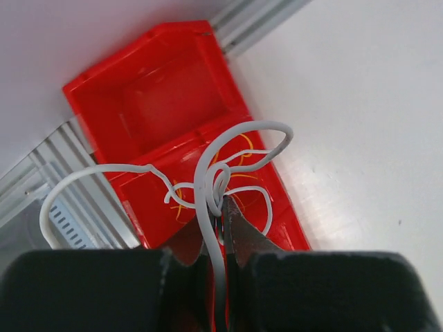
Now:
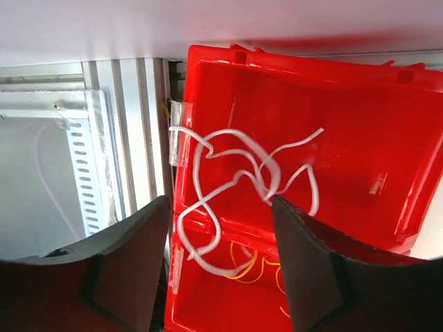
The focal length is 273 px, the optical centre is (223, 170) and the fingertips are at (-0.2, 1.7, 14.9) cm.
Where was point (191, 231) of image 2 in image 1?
[129, 184]
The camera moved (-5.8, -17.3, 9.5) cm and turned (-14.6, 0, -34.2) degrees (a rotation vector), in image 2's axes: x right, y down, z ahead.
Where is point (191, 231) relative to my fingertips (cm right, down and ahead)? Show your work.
In image 1: (129, 184)
Lens distortion: small
With the camera's turn undone = (129, 184) rotated by (14.6, 0, 34.2) degrees = (154, 59)
Shift in y = 59 − 231 = -172 px
Pixels from centre = 59 − 170 = -111 px
Depth = (focal length × move down − pixels from centre × move ahead) ÷ shift = (273 × (-17.3) − (-111) × 9.5) ÷ (-172) = (-4722.9 − (-1054.5)) ÷ (-172) = -3668.4 ÷ (-172) = 21.3 cm
Right of the camera = (x − centre x) × depth ÷ focal length = (191 − 223) × 21.3 ÷ 273 = -2.5 cm
Down from the camera = (y − centre y) × depth ÷ focal length = (231 − 170) × 21.3 ÷ 273 = 4.8 cm
Offset = (right, down, depth) − fingertips = (-2.5, 4.8, 21.3) − (-0.2, 1.7, 14.9) = (-2.3, 3.1, 6.4) cm
Between the fingers? no
